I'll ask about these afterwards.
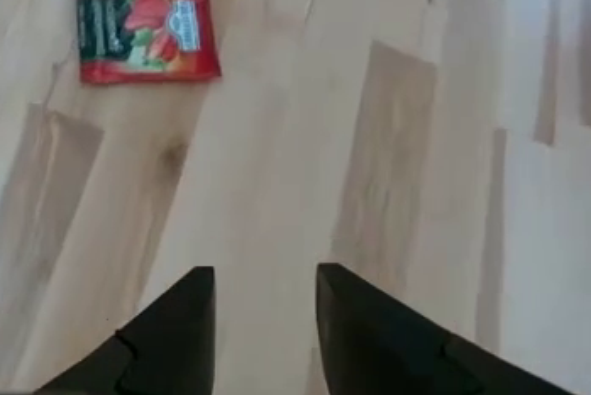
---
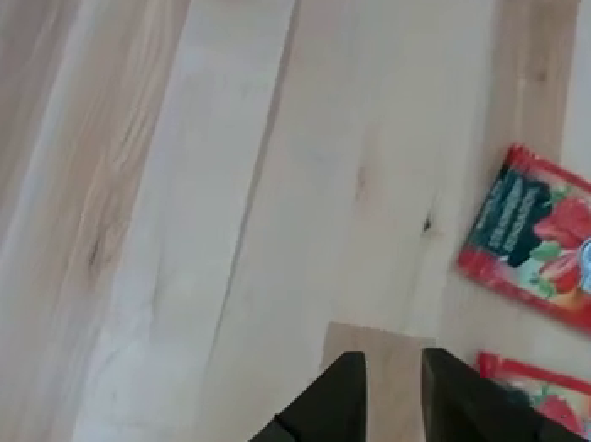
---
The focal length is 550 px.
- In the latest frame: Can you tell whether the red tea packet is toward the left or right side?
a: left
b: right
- b
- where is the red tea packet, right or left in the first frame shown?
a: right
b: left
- b
